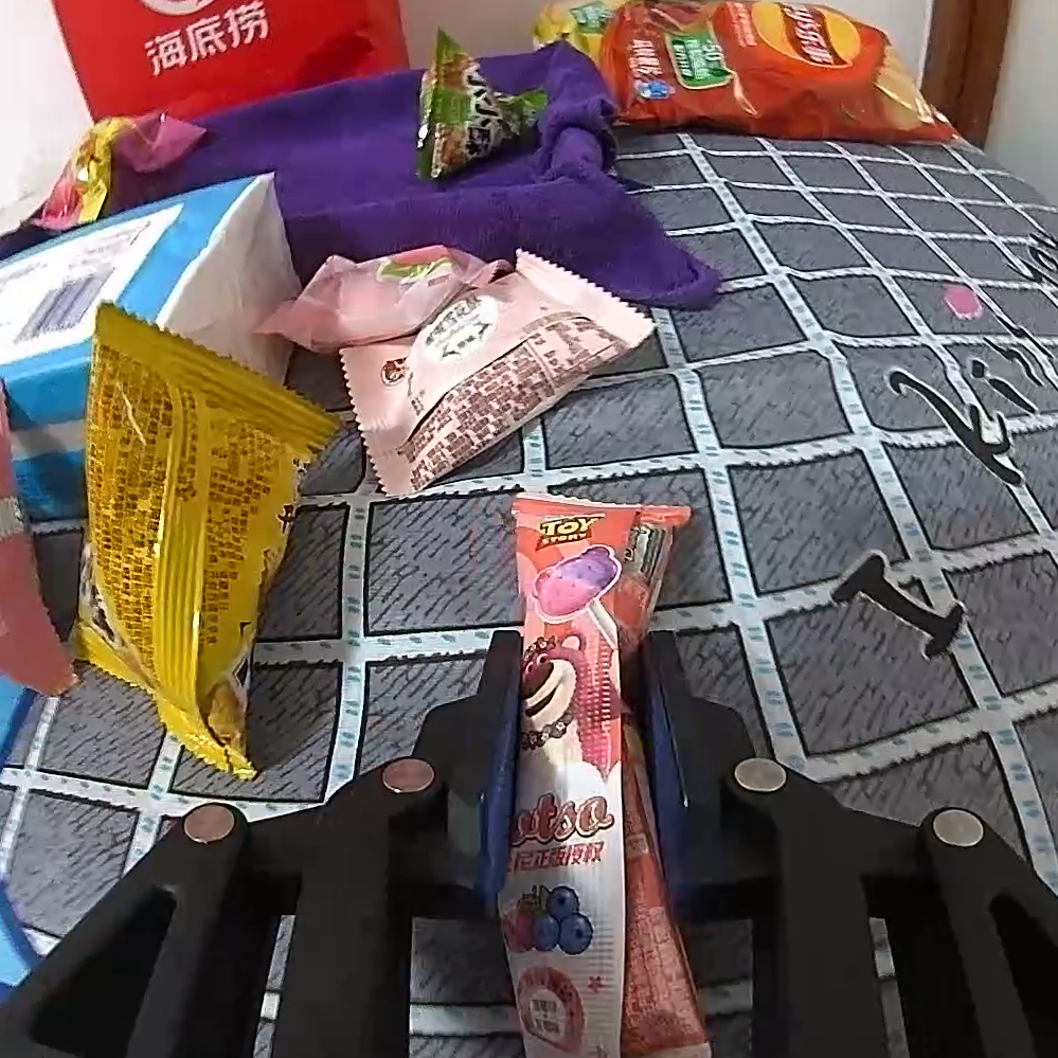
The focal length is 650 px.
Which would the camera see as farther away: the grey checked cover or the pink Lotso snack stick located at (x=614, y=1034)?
The grey checked cover.
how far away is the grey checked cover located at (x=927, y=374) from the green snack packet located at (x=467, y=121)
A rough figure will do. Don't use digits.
Two hundred nineteen millimetres.
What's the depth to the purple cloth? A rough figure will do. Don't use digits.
Three hundred twelve millimetres.
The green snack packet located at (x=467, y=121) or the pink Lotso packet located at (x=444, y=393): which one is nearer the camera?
The pink Lotso packet.
